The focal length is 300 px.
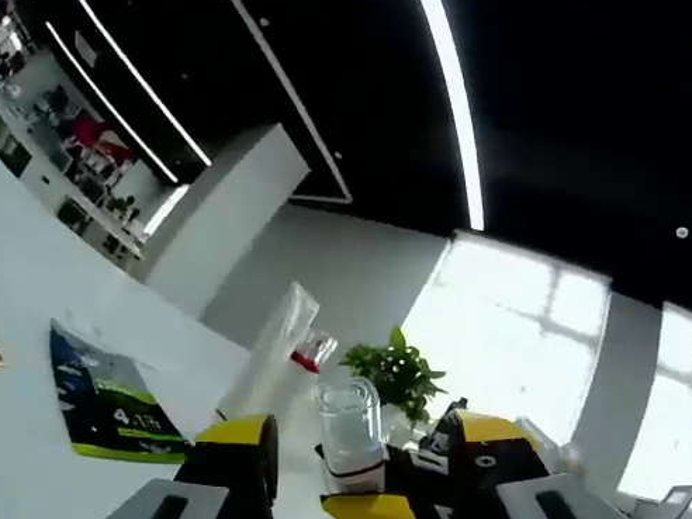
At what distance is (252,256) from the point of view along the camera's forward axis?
3.354m

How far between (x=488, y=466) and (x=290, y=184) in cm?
313.1

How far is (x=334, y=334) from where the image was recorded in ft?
8.375

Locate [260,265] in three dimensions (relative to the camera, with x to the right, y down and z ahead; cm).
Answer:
(-95.1, 5.7, 324.2)

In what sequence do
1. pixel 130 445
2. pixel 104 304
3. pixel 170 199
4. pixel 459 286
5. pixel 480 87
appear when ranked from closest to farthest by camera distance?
1. pixel 130 445
2. pixel 104 304
3. pixel 480 87
4. pixel 459 286
5. pixel 170 199

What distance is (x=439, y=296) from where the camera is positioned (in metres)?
2.531

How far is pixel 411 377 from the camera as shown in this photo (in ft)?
2.916

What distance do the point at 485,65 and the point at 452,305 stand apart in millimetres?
1937

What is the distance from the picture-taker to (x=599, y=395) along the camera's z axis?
1527 mm

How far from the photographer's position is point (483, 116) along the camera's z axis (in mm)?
1840

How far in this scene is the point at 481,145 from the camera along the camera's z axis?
2065mm

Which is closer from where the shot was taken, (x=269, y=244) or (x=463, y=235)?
(x=463, y=235)

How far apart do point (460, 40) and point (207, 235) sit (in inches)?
96.49

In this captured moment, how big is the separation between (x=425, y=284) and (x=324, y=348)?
2382 millimetres

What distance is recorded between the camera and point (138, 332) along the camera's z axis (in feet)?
1.246

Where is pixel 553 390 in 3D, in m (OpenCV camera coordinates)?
(1.623, 1.000, 1.748)

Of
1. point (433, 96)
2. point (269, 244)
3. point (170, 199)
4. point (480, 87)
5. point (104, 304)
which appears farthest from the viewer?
point (170, 199)

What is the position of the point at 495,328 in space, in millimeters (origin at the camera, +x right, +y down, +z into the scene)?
(1242, 559, 2204)

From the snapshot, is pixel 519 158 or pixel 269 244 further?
pixel 269 244

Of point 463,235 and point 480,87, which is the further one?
point 463,235

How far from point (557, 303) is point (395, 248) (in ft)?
5.409

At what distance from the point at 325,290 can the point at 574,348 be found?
2.346 metres

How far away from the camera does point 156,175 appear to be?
388.2 centimetres
